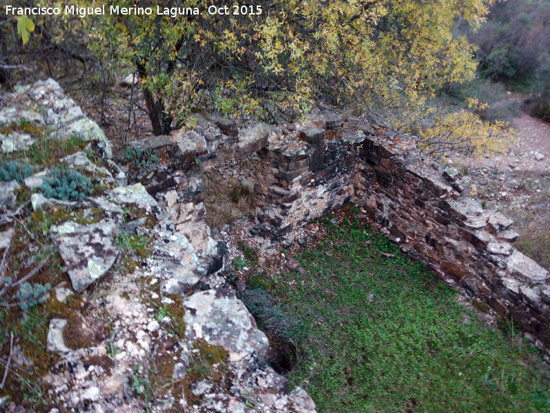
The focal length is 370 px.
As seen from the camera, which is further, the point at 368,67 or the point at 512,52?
the point at 512,52

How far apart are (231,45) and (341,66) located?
6.99ft

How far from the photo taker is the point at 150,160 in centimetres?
451

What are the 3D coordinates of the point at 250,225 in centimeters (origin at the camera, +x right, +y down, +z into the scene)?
(-43, 34, 653)

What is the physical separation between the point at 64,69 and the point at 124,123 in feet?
3.85

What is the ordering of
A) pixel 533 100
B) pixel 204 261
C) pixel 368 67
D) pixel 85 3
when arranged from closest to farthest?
pixel 204 261
pixel 85 3
pixel 368 67
pixel 533 100

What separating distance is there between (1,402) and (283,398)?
136 centimetres

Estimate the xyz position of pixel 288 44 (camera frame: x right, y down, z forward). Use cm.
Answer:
(17, -203, 464)

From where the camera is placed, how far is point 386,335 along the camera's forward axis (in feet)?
15.2

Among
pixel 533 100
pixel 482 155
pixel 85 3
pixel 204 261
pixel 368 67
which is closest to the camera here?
pixel 204 261

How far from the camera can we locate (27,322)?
1.95 metres

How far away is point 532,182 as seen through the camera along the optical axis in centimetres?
1005

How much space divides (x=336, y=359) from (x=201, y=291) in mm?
2500

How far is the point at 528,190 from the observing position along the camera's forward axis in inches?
381

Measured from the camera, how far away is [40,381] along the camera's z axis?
1.77 metres

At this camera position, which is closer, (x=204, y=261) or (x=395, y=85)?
(x=204, y=261)

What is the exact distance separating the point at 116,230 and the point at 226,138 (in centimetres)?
297

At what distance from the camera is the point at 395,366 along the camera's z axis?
4.29 m

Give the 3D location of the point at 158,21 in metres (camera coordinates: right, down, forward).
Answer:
(-1.51, -2.39, 4.79)

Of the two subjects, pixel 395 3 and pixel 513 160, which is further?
pixel 513 160

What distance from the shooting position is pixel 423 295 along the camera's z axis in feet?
17.4

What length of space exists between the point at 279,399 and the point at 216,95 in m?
4.76

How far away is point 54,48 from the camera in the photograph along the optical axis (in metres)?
5.39
